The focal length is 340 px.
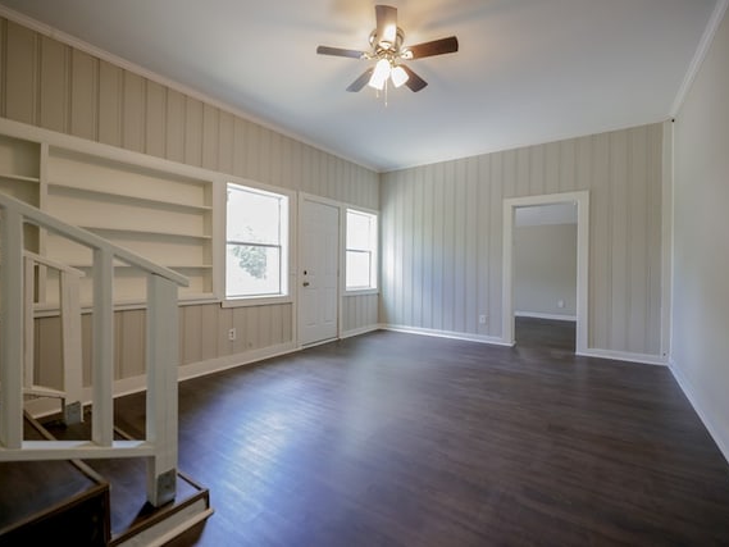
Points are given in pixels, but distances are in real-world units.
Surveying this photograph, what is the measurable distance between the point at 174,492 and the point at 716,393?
331 cm

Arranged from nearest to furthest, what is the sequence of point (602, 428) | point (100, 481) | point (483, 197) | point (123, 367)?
point (100, 481)
point (602, 428)
point (123, 367)
point (483, 197)

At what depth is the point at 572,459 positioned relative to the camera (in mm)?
2009

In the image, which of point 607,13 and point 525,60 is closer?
point 607,13

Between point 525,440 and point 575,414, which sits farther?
point 575,414

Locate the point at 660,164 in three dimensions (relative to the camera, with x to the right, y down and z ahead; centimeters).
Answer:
(339, -125, 396)

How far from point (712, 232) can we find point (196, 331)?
437 cm

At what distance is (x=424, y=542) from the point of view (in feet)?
4.52

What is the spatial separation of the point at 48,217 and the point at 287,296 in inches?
133

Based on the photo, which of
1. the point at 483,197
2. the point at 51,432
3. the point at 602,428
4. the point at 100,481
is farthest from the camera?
the point at 483,197

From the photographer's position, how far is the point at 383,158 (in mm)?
5384

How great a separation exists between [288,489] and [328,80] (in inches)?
127

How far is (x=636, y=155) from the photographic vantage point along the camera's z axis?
4086 millimetres

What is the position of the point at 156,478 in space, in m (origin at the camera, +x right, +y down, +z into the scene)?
(-0.89, 0.87, 1.42)

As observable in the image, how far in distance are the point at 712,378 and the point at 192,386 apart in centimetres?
411

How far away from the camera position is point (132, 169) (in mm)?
3001

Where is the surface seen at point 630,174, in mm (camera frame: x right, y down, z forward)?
(3177, -1182, 4112)

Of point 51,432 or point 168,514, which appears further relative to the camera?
point 51,432

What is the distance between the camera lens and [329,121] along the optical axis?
400cm

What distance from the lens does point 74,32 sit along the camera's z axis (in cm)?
247

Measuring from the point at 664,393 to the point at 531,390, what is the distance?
1141 millimetres

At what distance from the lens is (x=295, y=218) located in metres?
4.42

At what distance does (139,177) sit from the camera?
10.0ft
